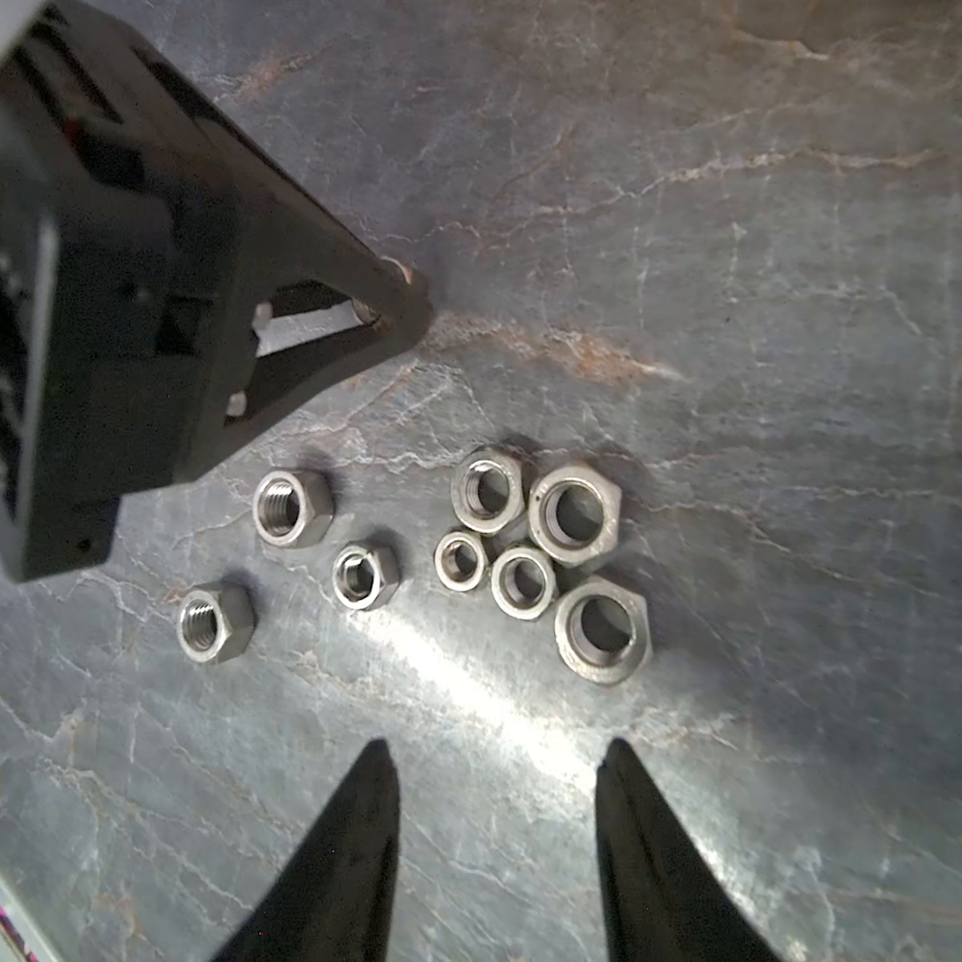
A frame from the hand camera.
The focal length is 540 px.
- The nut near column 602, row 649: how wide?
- Probably around 23 mm.
